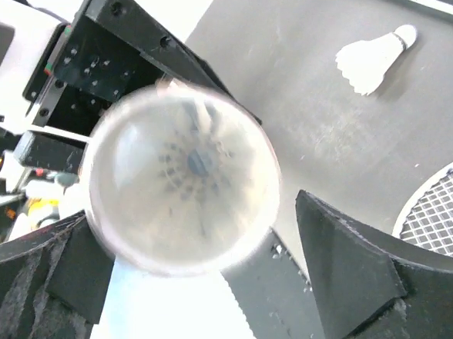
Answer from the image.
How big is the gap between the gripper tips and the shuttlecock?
~32.3 centimetres.
